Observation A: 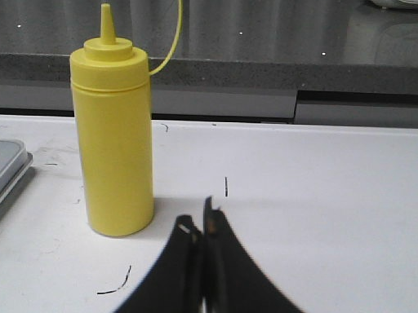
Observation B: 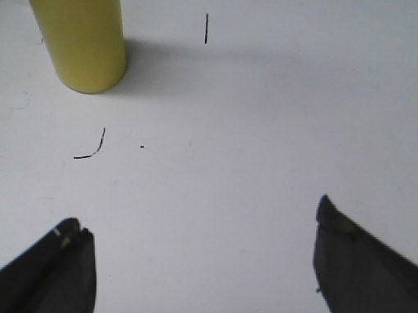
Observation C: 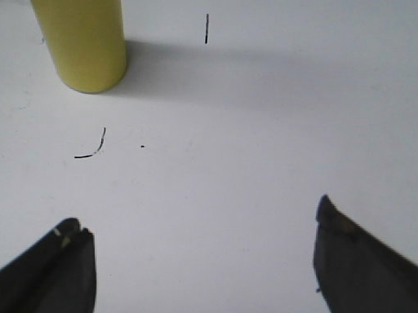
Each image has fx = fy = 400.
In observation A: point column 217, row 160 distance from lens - 50 cm
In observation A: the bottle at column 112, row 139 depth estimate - 32 cm
